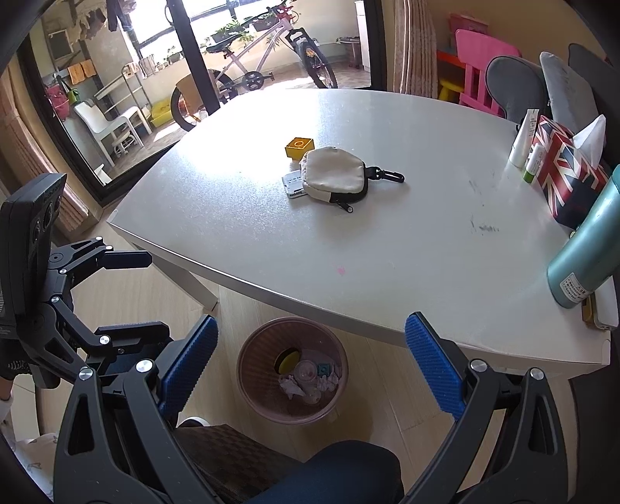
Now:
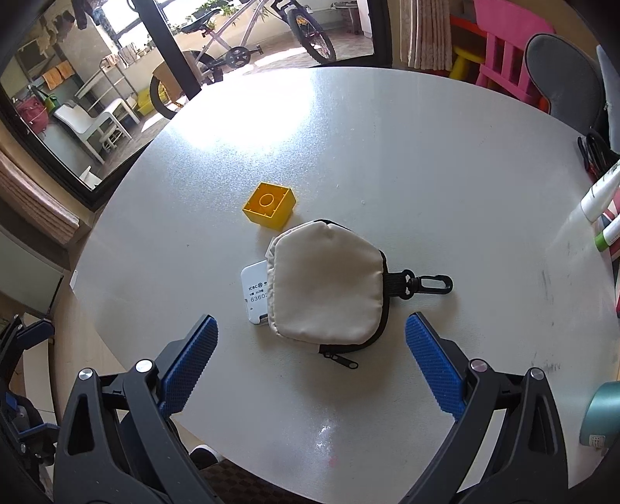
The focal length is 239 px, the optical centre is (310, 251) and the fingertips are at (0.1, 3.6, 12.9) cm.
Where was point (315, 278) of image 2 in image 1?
[328, 166]
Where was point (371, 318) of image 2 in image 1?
[358, 183]
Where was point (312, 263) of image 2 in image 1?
[327, 160]
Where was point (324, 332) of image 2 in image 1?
[333, 185]
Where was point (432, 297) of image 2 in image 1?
[392, 182]
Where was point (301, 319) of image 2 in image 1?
[321, 180]
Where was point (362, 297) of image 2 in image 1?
[353, 175]
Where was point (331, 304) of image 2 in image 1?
[337, 176]
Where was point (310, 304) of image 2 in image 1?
[326, 175]
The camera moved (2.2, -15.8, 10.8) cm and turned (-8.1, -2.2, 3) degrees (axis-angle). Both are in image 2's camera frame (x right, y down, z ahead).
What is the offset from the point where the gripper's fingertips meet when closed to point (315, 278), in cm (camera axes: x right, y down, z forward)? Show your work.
Same point in image 1: (328, 166)
Lens distortion: small
With the camera's turn undone = (328, 166) rotated by (8.1, 2.2, -3) degrees = (333, 124)
Disparity in y = 124 - 278 = -154 px
Pixels from centre = 124 - 251 = -127 px
Depth = (focal length * move down - pixels from centre * move ahead) / disparity = (239 * (-15.8) - (-127) * 10.8) / (-154) = (-3776.2 - (-1371.6)) / (-154) = -2404.6 / (-154) = 15.6 cm
Right of the camera = (x - centre x) * depth / focal length = (315 - 310) * 15.6 / 239 = 0.3 cm
Down from the camera = (y - centre y) * depth / focal length = (278 - 251) * 15.6 / 239 = 1.8 cm
Offset = (right, down, depth) - fingertips = (0.3, 1.8, 15.6) - (0.1, 3.6, 12.9) = (0.2, -1.8, 2.7) cm
Would closing now pinch that exact spot? no
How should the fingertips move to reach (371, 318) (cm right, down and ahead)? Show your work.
Same point in image 1: (358, 183)
Lens distortion: small
With the camera's turn undone = (358, 183) rotated by (8.1, 2.2, -3) degrees = (366, 141)
Disparity in y = 141 - 318 = -177 px
Pixels from centre = 141 - 251 = -110 px
Depth = (focal length * move down - pixels from centre * move ahead) / disparity = (239 * (-15.8) - (-110) * 10.8) / (-177) = (-3776.2 - (-1188)) / (-177) = -2588.2 / (-177) = 14.6 cm
Right of the camera ≈ 4.0 cm
Down from the camera ≈ 4.3 cm
Offset = (right, down, depth) - fingertips = (4.0, 4.3, 14.6) - (0.1, 3.6, 12.9) = (3.9, 0.7, 1.7) cm
Would closing now pinch that exact spot? maybe
